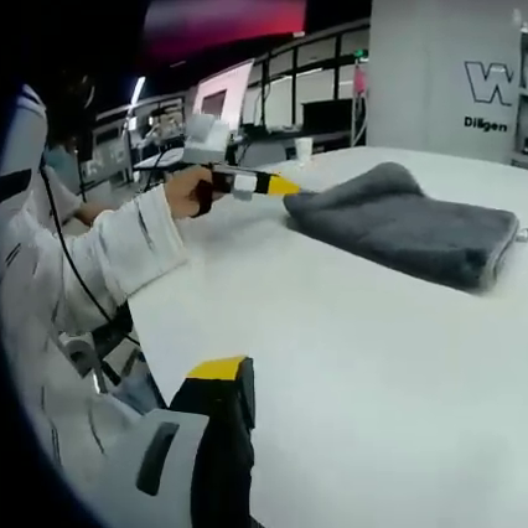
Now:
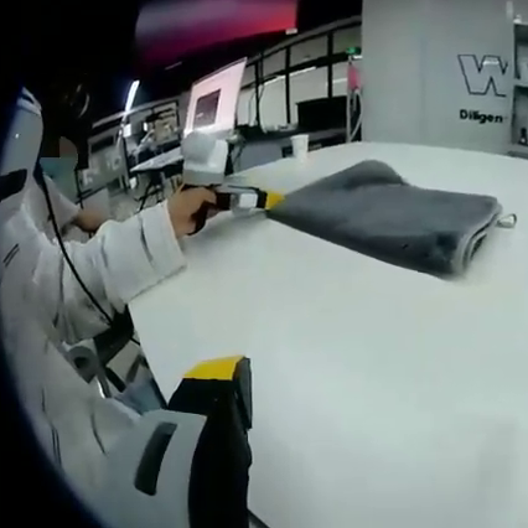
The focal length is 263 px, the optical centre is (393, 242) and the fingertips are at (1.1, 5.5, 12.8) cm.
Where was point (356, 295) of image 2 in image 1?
[369, 305]
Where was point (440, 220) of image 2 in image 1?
[463, 234]
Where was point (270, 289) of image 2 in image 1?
[280, 293]
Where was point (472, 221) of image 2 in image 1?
[497, 237]
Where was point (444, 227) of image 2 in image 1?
[469, 242]
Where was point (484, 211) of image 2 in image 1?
[503, 226]
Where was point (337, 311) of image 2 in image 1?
[349, 320]
